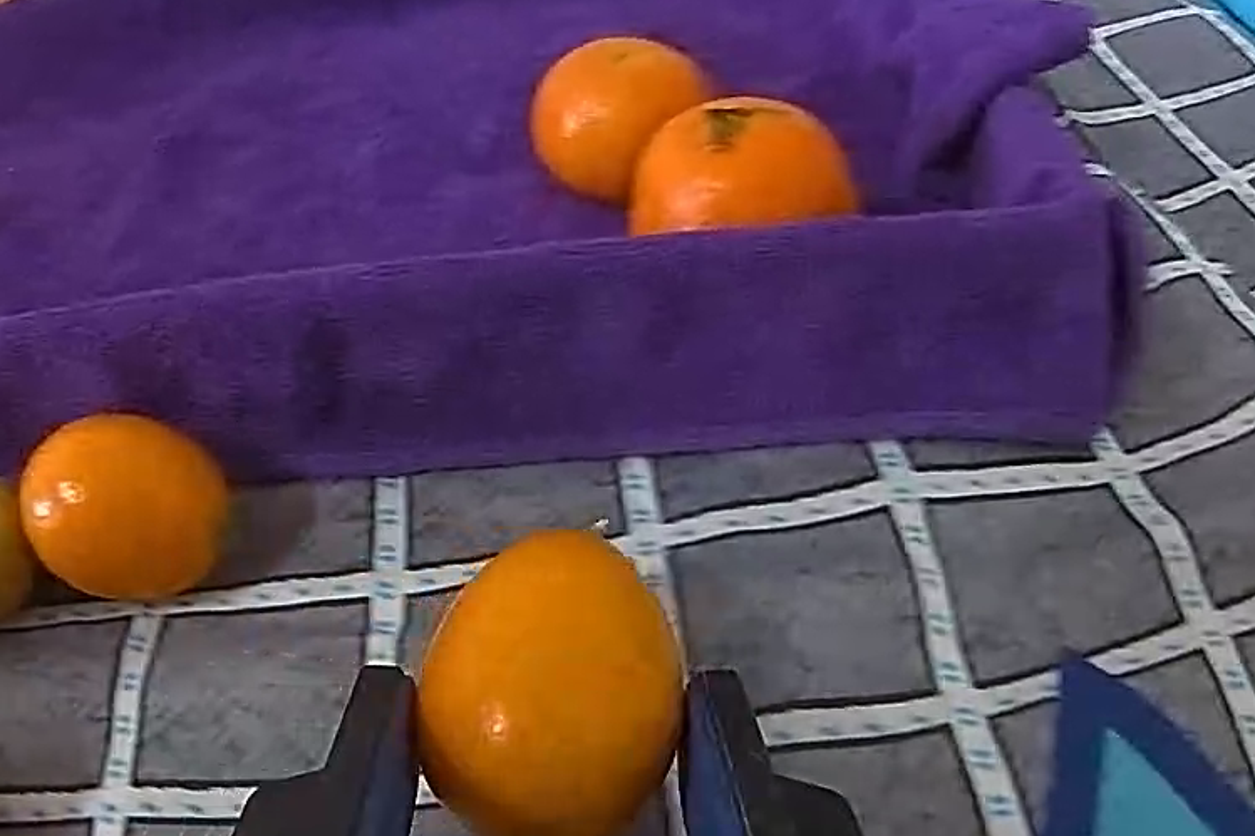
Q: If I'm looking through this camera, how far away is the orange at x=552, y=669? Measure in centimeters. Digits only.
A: 10.6
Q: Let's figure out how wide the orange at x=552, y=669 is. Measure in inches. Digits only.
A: 1.3
